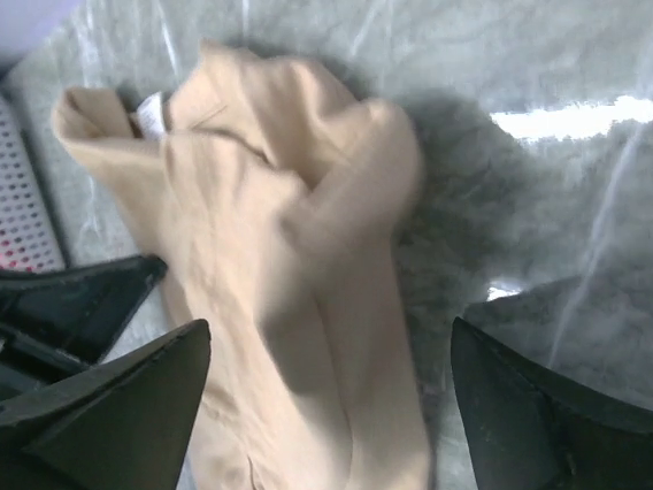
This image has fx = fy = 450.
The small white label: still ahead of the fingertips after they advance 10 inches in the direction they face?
no
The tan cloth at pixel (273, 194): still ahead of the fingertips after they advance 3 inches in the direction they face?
no
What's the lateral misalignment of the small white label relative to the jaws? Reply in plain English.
The horizontal offset in the image from the tool tip to the small white label is 4.0 inches left.
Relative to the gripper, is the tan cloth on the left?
yes
